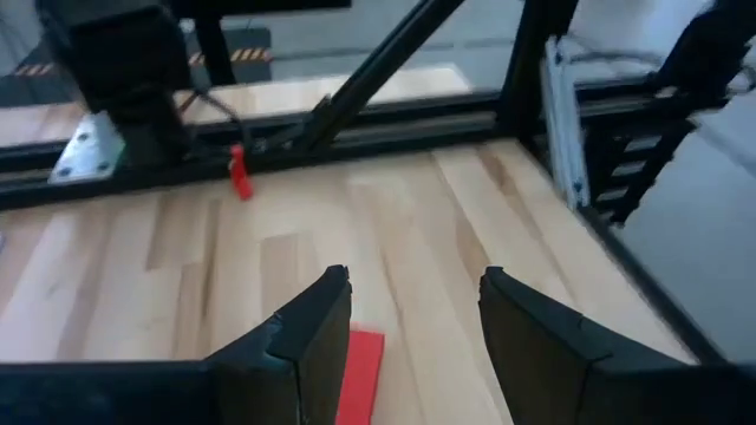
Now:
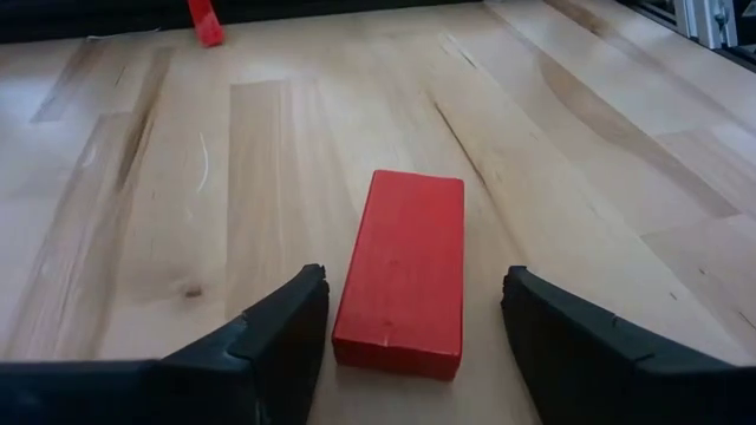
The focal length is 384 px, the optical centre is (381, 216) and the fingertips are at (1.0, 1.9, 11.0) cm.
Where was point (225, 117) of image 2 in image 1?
[257, 268]
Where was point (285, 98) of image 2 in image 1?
[293, 250]
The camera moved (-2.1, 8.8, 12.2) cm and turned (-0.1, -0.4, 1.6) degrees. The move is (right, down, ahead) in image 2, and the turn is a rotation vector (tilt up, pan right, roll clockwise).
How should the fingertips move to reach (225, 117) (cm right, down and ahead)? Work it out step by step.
Same point in image 1: (257, 268)
Lens distortion: small
Corrected for the turn = (257, 268) rotated by (0.1, 0.4, -1.6) degrees = (261, 271)
Shift in y = 271 - 117 = 154 px
Pixels from centre = 271 - 216 = 55 px
Depth = (focal length * move down - pixels from centre * move ahead) / shift = (384 * 8.8 - 55 * 12.2) / 154 = (3379.2 - 671) / 154 = 2708.2 / 154 = 17.6 cm
Right of the camera = (x - centre x) * depth / focal length = (225 - 381) * 17.6 / 384 = -7.2 cm
Down from the camera = (y - centre y) * depth / focal length = (117 - 216) * 17.6 / 384 = -4.5 cm
Offset = (right, down, depth) - fingertips = (-7.2, -4.5, 17.6) - (1.0, 1.9, 11.0) = (-8.2, -6.4, 6.6) cm
Between the fingers? no
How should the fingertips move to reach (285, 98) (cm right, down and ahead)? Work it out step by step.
Same point in image 1: (293, 250)
Lens distortion: small
Corrected for the turn = (293, 250) rotated by (0.1, 0.4, -1.6) degrees = (297, 252)
Shift in y = 252 - 98 = 154 px
Pixels from centre = 252 - 216 = 36 px
Depth = (focal length * move down - pixels from centre * move ahead) / shift = (384 * 8.8 - 36 * 12.2) / 154 = (3379.2 - 439.2) / 154 = 2940 / 154 = 19.1 cm
Right of the camera = (x - centre x) * depth / focal length = (285 - 381) * 19.1 / 384 = -4.8 cm
Down from the camera = (y - centre y) * depth / focal length = (98 - 216) * 19.1 / 384 = -5.9 cm
Offset = (right, down, depth) - fingertips = (-4.8, -5.9, 19.1) - (1.0, 1.9, 11.0) = (-5.8, -7.8, 8.1) cm
Between the fingers? no
